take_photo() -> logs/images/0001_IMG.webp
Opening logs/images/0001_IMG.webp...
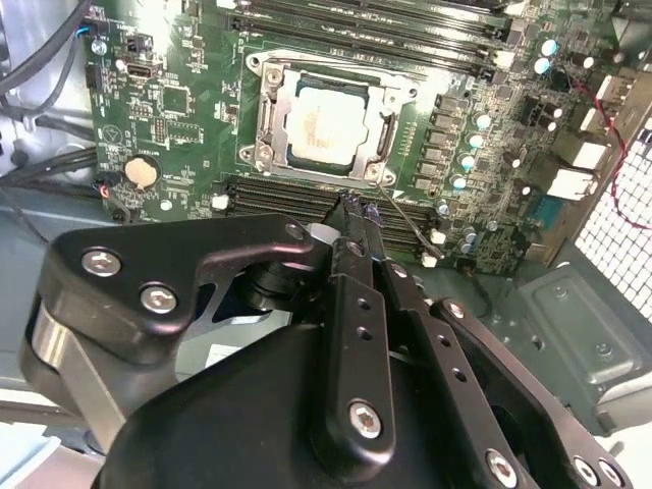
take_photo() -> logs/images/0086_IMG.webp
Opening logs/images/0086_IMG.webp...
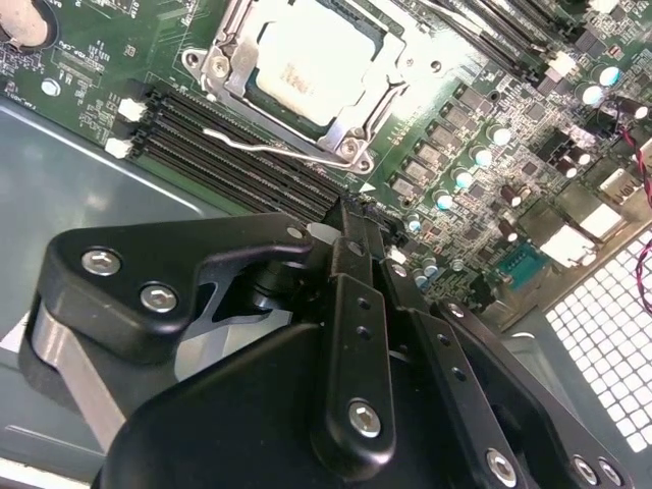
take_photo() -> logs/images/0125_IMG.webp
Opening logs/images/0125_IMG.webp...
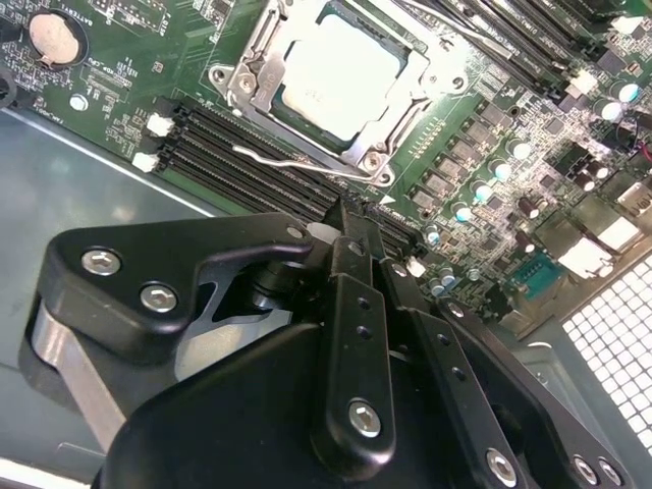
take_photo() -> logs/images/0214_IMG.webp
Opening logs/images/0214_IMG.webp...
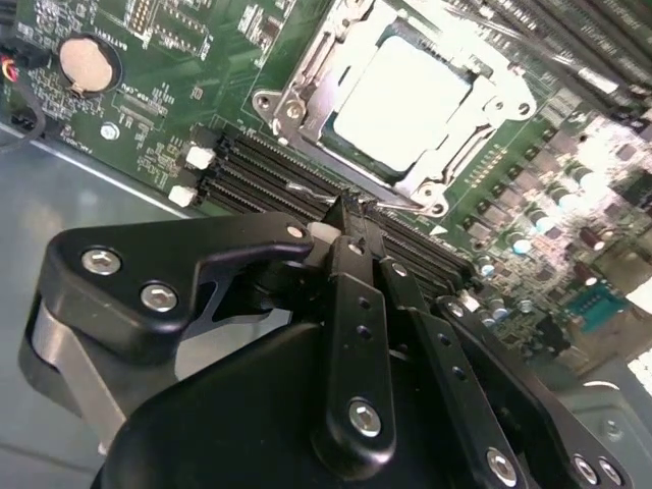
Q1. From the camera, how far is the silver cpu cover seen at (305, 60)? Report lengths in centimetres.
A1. 15.5 cm

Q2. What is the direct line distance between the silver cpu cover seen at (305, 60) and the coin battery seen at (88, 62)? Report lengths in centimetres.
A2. 8.4 cm

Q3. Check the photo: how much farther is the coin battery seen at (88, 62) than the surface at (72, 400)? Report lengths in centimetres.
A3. 7.9 cm

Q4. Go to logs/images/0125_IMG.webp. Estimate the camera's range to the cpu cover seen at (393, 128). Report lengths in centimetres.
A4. 19.0 cm

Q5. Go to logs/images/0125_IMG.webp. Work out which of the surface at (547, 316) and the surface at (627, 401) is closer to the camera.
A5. the surface at (627, 401)

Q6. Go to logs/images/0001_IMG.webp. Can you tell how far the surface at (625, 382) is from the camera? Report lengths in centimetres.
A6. 17.7 cm

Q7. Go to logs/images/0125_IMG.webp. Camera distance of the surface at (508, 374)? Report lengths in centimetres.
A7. 9.7 cm

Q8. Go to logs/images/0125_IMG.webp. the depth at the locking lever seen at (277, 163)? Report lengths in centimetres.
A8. 20.3 cm

